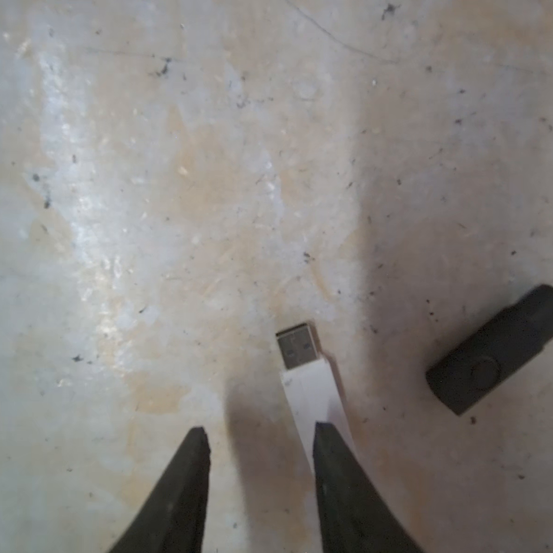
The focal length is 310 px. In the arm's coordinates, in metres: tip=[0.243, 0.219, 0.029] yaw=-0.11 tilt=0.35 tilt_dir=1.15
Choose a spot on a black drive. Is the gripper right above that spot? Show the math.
Black drive: pixel (499, 347)
Going straight down, the gripper lands at: (253, 411)
Offset right in the picture ≈ 0.086 m
Offset up in the picture ≈ 0.025 m
Picture right, in the arm's axes = (cos(yaw), sin(yaw)) = (cos(-0.11), sin(-0.11)) = (0.994, -0.110)
Picture up, in the arm's axes = (-sin(yaw), cos(yaw)) = (0.110, 0.994)
Move = offset right × picture right + offset up × picture up = 0.086 × (0.994, -0.110) + 0.025 × (0.110, 0.994) = (0.088, 0.015) m
New position = tip + move = (0.243, 0.219) + (0.088, 0.015) = (0.331, 0.234) m
Length of the move = √(0.088² + 0.015²) = 0.089 m
Lined up (within 0.02 m)? 0.089 ≥ 0.02, so no
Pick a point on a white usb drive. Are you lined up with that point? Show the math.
White usb drive: pixel (311, 391)
Going straight down, the gripper lands at: (253, 411)
Offset right in the picture ≈ 0.020 m
Offset up in the picture ≈ 0.009 m
Picture right, in the arm's axes = (cos(yaw), sin(yaw)) = (cos(-0.11), sin(-0.11)) = (0.994, -0.110)
Picture up, in the arm's axes = (-sin(yaw), cos(yaw)) = (0.110, 0.994)
Move = offset right × picture right + offset up × picture up = 0.020 × (0.994, -0.110) + 0.009 × (0.110, 0.994) = (0.021, 0.007) m
New position = tip + move = (0.243, 0.219) + (0.021, 0.007) = (0.264, 0.226) m
Length of the move = √(0.021² + 0.007²) = 0.022 m
Lined up (within 0.02 m)? 0.022 ≥ 0.02, so no
